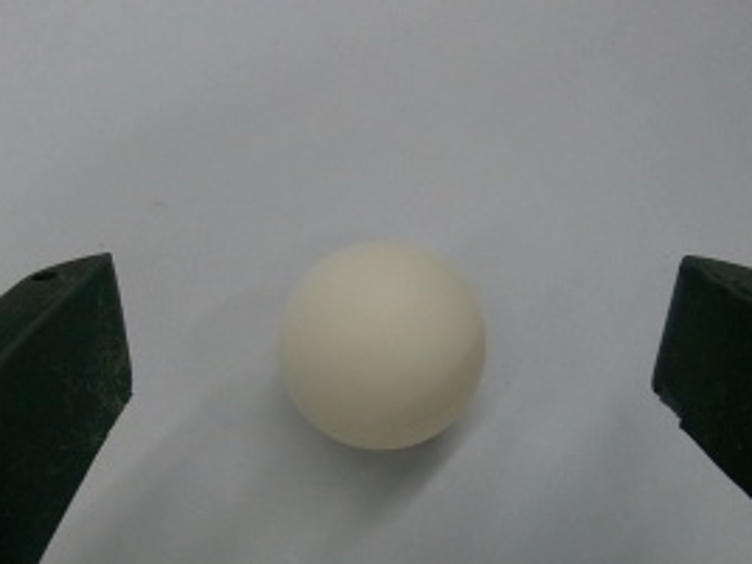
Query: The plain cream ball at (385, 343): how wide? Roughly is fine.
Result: ~4 cm
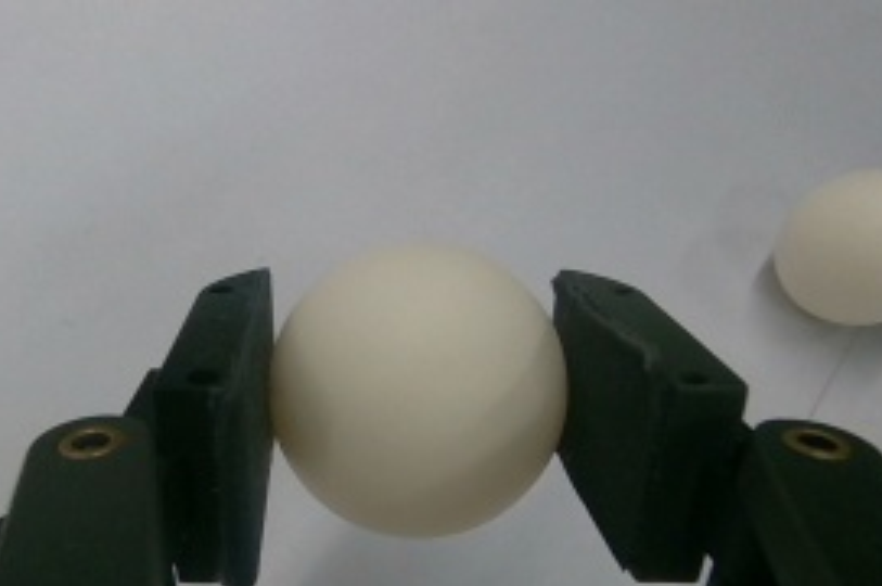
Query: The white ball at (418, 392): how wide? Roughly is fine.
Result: ~4 cm
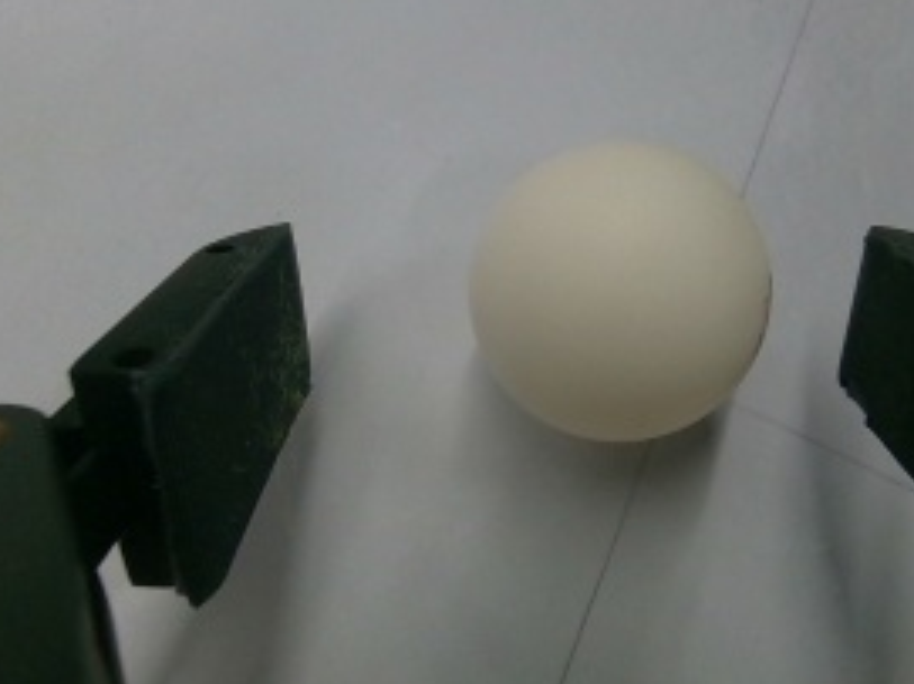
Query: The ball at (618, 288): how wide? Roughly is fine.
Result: ~4 cm
